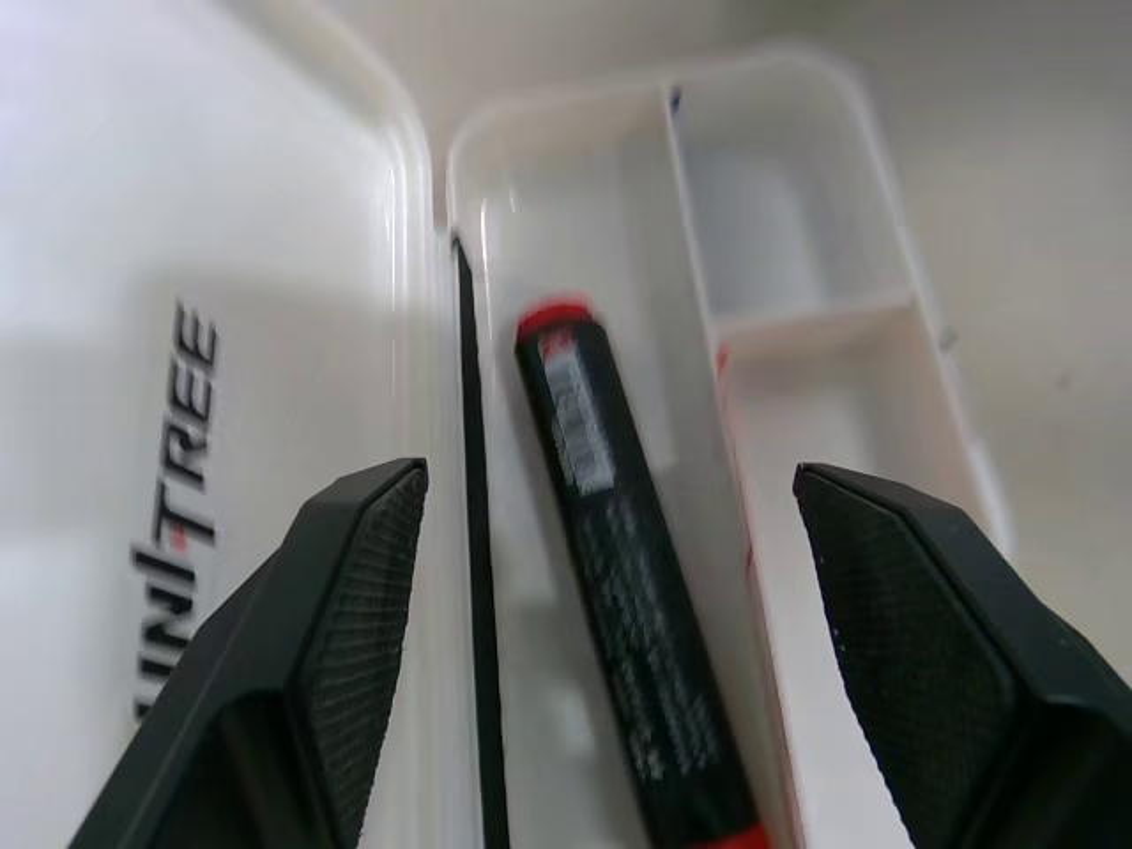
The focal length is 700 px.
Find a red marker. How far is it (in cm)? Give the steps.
Location: (618, 584)
Edge pixels: (581, 597), (679, 567)
Apparent size = √((679 − 581)² + (597 − 567)²) = 102 px
Real size ≈ 1.7 cm
Depth = focal length × real size ÷ apparent size = 700 × 1.7 ÷ 102 = 11.7 cm
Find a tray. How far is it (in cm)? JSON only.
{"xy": [814, 381], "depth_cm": 13.3}
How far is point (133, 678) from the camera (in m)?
0.078
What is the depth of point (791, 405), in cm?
13.3
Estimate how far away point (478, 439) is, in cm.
13.8
